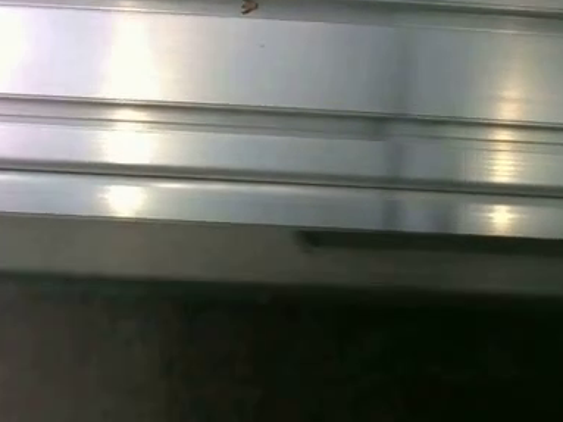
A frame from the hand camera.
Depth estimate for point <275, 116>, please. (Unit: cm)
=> 21.2 centimetres.
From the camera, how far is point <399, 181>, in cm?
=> 21.5 centimetres.
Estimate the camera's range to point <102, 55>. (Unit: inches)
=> 8.2 inches.
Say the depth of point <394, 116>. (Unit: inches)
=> 8.3 inches.
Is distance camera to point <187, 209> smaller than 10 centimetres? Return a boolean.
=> False
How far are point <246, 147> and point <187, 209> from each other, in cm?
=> 3.2 centimetres.
